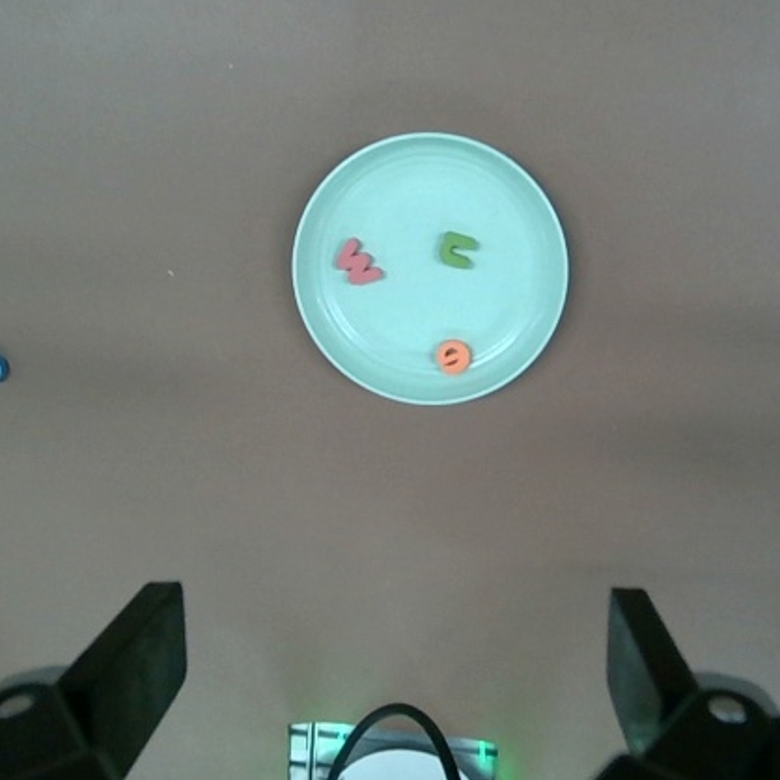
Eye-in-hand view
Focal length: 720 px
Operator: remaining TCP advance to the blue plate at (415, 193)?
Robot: That'd be 0.379 m.
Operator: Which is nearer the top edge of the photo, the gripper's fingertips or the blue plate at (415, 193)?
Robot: The blue plate at (415, 193) is closer to the top edge than the gripper's fingertips.
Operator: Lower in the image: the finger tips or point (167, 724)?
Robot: Point (167, 724) is lower in the image.
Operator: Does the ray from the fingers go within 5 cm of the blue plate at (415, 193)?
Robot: no
